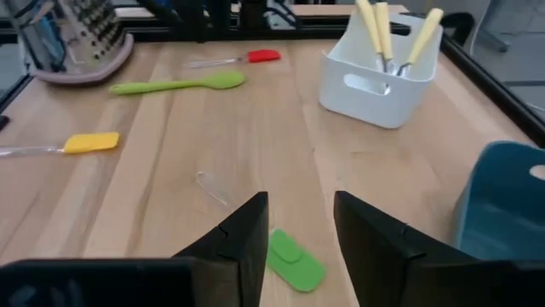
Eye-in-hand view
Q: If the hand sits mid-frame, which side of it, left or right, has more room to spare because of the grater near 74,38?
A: right
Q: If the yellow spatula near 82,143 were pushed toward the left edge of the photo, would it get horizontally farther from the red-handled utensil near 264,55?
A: yes
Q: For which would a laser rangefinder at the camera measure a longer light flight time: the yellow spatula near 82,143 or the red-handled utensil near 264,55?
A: the red-handled utensil
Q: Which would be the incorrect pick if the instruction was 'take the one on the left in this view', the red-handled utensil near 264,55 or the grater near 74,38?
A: the red-handled utensil
